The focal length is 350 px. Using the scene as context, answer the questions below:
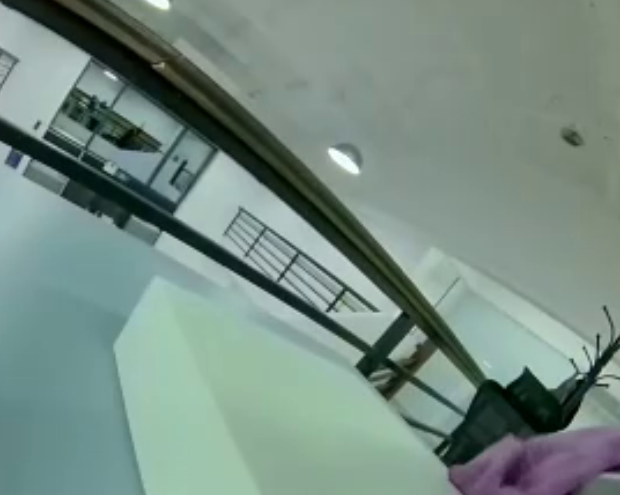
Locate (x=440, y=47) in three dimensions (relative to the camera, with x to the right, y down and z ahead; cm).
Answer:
(134.5, -210.1, 354.9)

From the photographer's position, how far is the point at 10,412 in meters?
0.111

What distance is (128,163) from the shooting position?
6.598 meters

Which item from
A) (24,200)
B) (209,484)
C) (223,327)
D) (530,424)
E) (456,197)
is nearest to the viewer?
(209,484)

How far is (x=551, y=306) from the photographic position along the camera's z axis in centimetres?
376.4

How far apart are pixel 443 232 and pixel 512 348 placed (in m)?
2.063

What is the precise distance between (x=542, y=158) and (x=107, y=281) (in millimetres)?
4596

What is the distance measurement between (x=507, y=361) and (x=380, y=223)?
3.005m

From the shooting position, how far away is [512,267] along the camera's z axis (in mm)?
4327

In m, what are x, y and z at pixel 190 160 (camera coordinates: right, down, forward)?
(-2.389, -1.867, 7.123)

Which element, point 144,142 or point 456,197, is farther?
point 144,142

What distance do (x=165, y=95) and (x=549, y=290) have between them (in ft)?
15.109

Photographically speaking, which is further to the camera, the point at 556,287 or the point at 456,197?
the point at 456,197

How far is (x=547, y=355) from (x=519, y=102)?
3499 mm

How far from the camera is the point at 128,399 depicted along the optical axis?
17.8cm

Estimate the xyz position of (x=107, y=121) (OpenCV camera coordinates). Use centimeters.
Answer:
(-377.1, -264.4, 624.3)

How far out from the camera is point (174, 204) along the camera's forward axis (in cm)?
708.4

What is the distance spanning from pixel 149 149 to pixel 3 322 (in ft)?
24.660

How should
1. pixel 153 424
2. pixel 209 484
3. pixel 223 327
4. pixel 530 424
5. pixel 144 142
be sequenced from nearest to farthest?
pixel 209 484, pixel 153 424, pixel 223 327, pixel 530 424, pixel 144 142

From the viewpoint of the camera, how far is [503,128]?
3.868 meters

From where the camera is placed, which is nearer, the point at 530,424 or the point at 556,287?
the point at 530,424

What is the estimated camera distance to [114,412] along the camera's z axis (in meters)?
0.164

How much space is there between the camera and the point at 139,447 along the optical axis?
15.0cm
